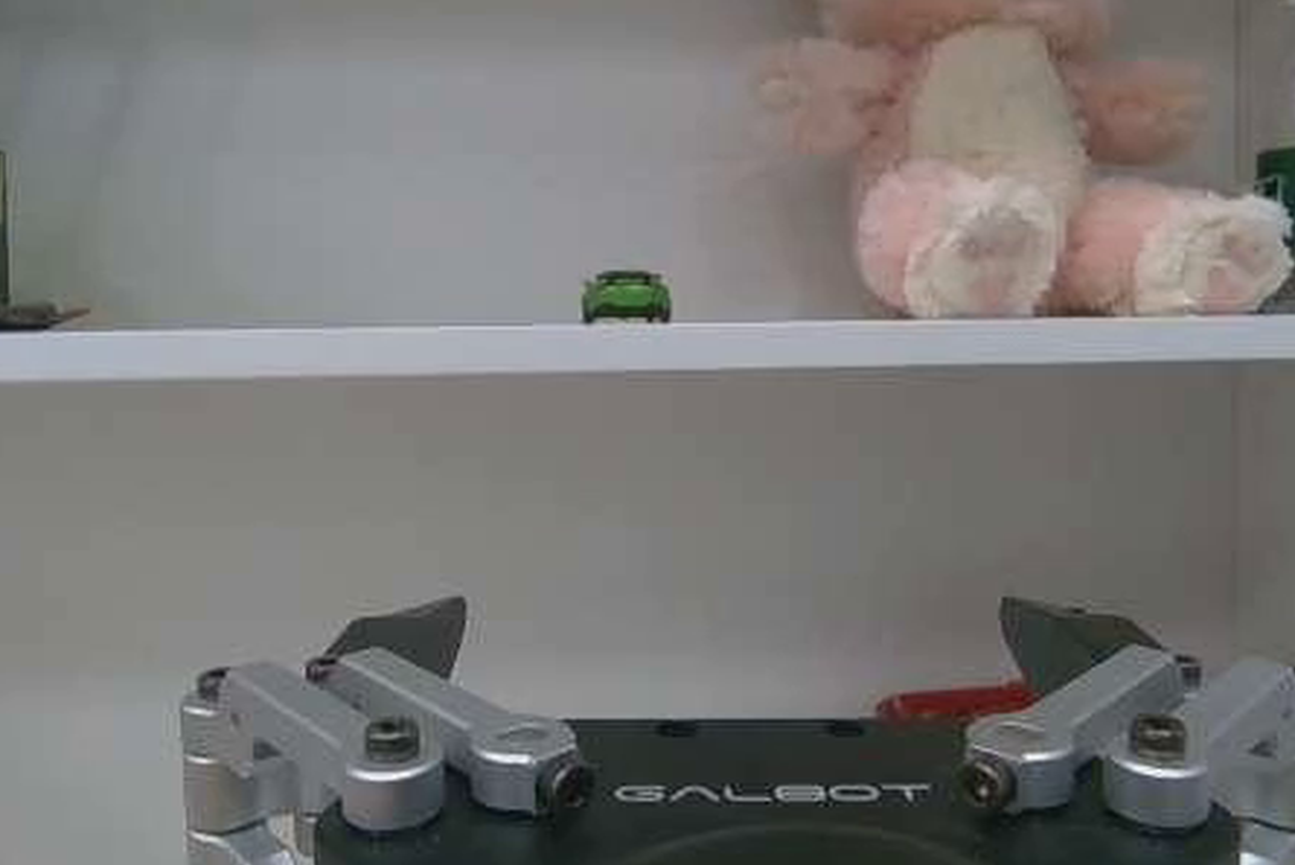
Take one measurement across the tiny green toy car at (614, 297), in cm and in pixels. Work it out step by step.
Physical span ≈ 3.9 cm
Edges: (583, 297), (670, 297)
Apparent span = 670 - 583 = 87 px
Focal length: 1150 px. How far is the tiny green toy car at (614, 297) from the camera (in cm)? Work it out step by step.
Distance = focal length * physical span / apparent span = 1150 * 3.9 / 87 = 51.6 cm
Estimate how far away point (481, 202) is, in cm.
67.3
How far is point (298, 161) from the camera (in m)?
0.661
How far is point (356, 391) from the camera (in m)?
0.670
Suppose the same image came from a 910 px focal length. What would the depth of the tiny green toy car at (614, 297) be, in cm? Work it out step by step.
Distance = focal length * physical span / apparent span = 910 * 3.9 / 87 = 40.8 cm
